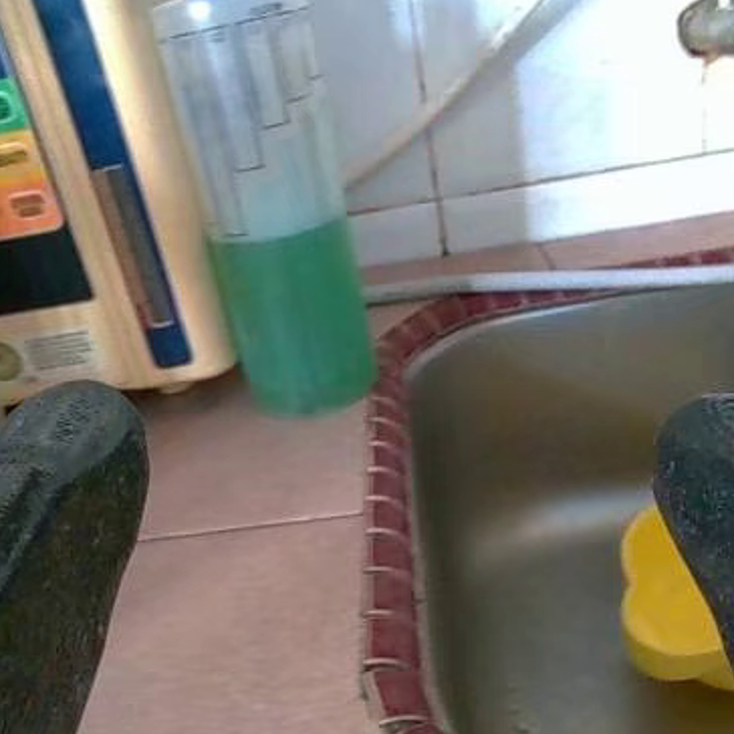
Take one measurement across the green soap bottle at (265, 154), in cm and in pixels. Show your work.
Real span ≈ 5.5 cm
Edge pixels: (195, 167), (332, 143)
Span in pixels = √((332 − 195)² + (167 − 143)²) = 139 px
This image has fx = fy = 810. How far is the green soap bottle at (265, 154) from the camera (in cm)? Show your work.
Depth = focal length × real span ÷ span in pixels = 810 × 5.5 ÷ 139 = 32.1 cm
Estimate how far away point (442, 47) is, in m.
0.466
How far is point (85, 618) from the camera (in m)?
0.081
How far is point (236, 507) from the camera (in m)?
0.303
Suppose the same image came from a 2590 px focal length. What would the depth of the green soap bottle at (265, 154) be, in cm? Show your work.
Depth = focal length × real span ÷ span in pixels = 2590 × 5.5 ÷ 139 = 102.5 cm
